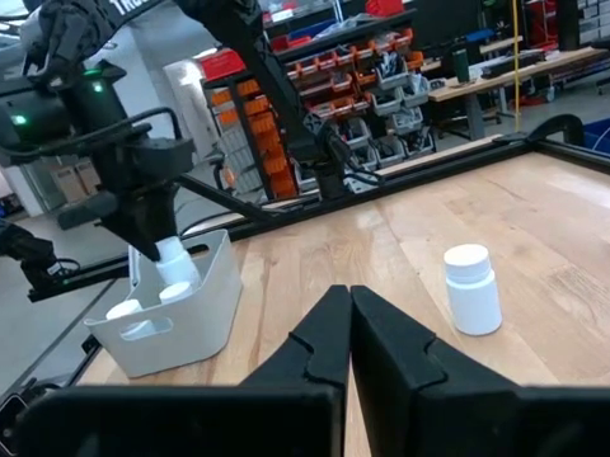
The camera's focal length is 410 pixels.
### What's the distance from my viewpoint to the point at (x=422, y=381)?
approximately 0.059 m

### Which sits further from the lens, the point at (x=394, y=258) or the point at (x=542, y=291)?
the point at (x=394, y=258)

### I need to know if the point at (x=549, y=125) is closer than 1 m to the camera. (Y/N)
Y

### How much farther from the camera is the point at (x=383, y=116) than the point at (x=577, y=287)?
approximately 2.217 m

### Let me check the distance from the point at (x=383, y=116) to the point at (x=544, y=290).
approximately 2.350 m

### Report the point-to-point distance between the point at (x=549, y=125) and the point at (x=422, y=381).
approximately 0.823 m

### I want to know how far the point at (x=544, y=290) is from the camera.
approximately 0.385 m

### Based on this photo, what's the distance between the point at (x=542, y=291) and the point at (x=577, y=287)?
approximately 0.029 m

